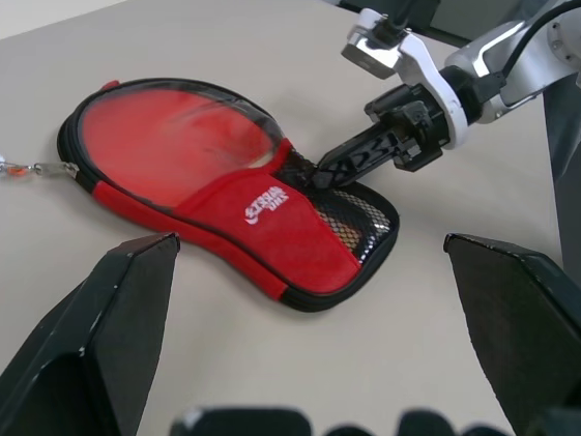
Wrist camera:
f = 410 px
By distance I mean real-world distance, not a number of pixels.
> Can you estimate how far point (274, 269) is from point (137, 228)?
That's roughly 10.3 centimetres.
> Using depth, how far is point (253, 113) from point (201, 87)?
Straight line: 6.1 centimetres.
> Would point (276, 123) be more than 30 centimetres from the camera in this shot? Return a boolean.
True
> From the camera, how far is point (253, 113)?
I'd say 38.8 centimetres.
> Estimate depth: point (137, 228).
Looks like 28.2 centimetres.
> Can you tell me whether point (75, 170) or point (201, 87) is closer to the camera?
I'd say point (75, 170).
> What's the range from the camera to point (274, 269)?
Close to 26.2 centimetres.
> Determine the distance from point (276, 123) to point (75, 170).
Just about 18.4 centimetres.
